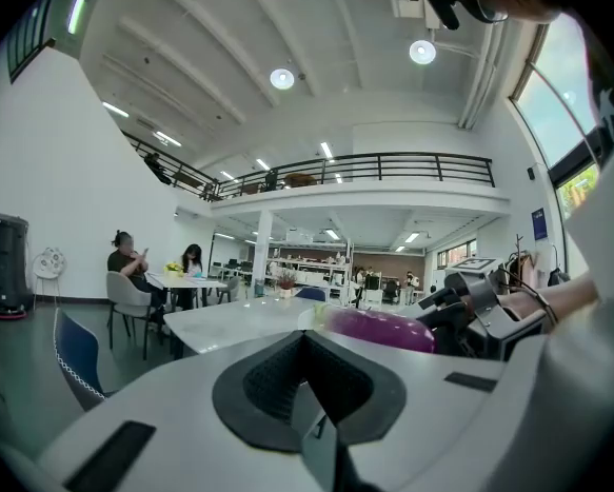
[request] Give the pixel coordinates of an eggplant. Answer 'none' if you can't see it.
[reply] (x=378, y=327)
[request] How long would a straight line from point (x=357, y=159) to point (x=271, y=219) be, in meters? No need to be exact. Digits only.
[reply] 2.6
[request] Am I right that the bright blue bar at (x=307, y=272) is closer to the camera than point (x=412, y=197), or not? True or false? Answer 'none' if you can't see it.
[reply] none
